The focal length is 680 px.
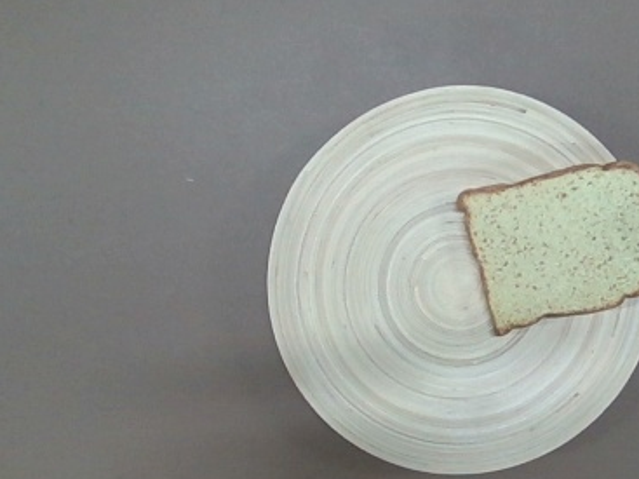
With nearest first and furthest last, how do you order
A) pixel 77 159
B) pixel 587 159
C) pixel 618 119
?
pixel 587 159, pixel 618 119, pixel 77 159

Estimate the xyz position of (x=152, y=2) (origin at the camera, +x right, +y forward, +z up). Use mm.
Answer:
(-125, 551, 179)

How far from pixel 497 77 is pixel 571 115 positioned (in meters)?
0.066

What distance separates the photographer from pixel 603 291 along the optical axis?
0.482m

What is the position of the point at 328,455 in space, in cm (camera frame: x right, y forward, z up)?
(0.7, 56.2, -18.4)

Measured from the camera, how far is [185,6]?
21.60 inches

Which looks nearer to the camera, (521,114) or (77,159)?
(521,114)

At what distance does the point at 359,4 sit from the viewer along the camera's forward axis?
537mm

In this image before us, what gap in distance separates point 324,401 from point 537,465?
19.3cm

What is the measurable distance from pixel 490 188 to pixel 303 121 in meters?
0.156

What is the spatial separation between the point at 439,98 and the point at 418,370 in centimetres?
21.1

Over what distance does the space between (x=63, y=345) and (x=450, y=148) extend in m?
0.352

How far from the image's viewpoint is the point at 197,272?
562mm

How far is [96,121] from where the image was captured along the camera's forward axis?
22.06 inches

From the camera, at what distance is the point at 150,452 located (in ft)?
1.883

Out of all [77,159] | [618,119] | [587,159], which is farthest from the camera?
[77,159]

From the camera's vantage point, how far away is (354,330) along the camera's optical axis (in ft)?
1.756

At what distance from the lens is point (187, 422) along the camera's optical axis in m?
0.570

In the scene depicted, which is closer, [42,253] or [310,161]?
[310,161]

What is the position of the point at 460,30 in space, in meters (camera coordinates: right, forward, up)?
(0.110, 0.531, 0.161)

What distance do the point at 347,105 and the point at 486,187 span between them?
0.127 meters

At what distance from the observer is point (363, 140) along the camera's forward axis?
508mm

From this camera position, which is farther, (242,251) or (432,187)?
(242,251)
